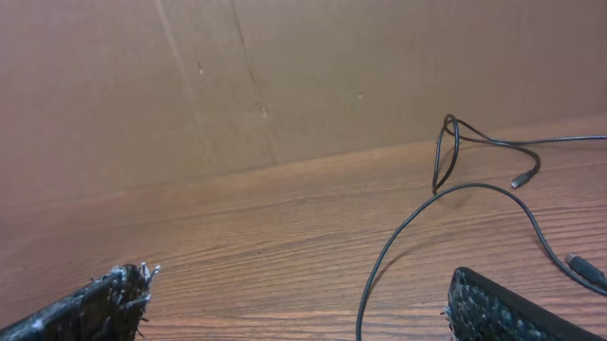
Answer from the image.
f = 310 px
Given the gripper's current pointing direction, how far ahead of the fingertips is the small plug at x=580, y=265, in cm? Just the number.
14.1
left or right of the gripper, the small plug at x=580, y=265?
right
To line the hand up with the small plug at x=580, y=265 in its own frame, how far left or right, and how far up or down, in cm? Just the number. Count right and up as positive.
24.7, -11.9
